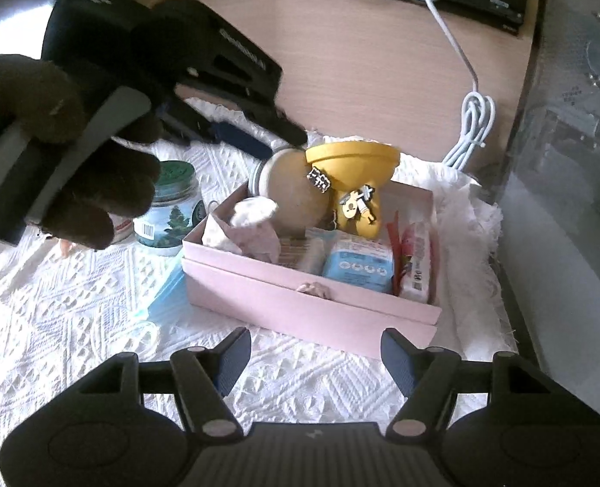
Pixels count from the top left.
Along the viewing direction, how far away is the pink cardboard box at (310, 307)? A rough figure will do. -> Roughly 218 mm.
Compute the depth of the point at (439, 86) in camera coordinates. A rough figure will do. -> The camera is 366 mm from the point at (439, 86).
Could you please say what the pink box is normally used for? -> Storing small items
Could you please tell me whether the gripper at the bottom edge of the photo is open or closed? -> The gripper is open, with its two jaws apart.
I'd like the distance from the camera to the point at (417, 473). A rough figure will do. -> Around 40 mm.
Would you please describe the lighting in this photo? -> Bright, with a washed-out area at the upper left
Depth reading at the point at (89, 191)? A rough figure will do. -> 139 mm or so.
